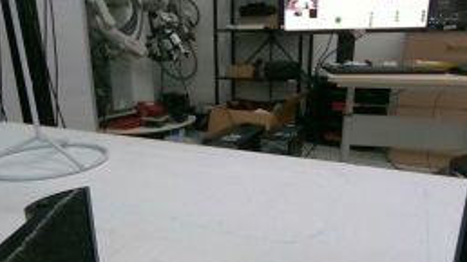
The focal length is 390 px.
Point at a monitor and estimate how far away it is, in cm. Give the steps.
Position in the image: (330, 0)
Endpoints: (281, 1), (428, 1)
Apparent span = 428 - 281 = 147 px
Actual span ≈ 58.2 cm
Depth = focal length · actual span / apparent span = 390 · 58.2 / 147 = 154.4 cm
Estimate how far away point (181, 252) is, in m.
0.26
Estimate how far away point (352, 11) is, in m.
1.61
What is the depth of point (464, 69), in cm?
144.5
